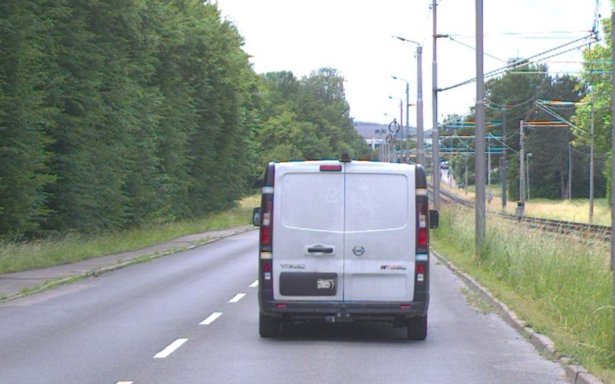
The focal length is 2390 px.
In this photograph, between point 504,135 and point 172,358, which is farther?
point 504,135

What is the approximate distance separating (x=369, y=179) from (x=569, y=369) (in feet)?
12.0

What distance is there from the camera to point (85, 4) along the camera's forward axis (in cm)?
6699

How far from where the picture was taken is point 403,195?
979 inches

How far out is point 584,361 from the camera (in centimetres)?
2263

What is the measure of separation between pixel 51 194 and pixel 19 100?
5.41 metres

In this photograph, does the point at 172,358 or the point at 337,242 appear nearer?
the point at 172,358

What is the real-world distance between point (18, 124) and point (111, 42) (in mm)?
16822

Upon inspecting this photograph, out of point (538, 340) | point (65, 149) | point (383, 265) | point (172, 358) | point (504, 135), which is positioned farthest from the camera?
point (65, 149)

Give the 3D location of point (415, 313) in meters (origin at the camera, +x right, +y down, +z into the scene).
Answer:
(1.10, 1.23, 24.31)

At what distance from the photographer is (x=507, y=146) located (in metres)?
52.4

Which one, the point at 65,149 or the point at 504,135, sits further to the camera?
the point at 65,149

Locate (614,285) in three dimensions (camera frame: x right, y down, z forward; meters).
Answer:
(3.50, 1.06, 27.09)

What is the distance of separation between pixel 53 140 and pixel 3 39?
5.45m

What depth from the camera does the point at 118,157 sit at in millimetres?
77409

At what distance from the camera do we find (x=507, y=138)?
5234 centimetres

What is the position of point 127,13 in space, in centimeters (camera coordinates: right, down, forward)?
(-587, -579, 7831)

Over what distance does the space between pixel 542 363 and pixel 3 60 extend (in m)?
33.3

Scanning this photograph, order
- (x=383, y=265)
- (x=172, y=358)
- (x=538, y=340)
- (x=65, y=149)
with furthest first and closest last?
(x=65, y=149), (x=538, y=340), (x=383, y=265), (x=172, y=358)

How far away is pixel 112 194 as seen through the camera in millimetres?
72543

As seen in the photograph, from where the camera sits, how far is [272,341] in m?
25.7

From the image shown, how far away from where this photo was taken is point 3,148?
5875 centimetres

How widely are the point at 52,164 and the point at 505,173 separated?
14.4 meters
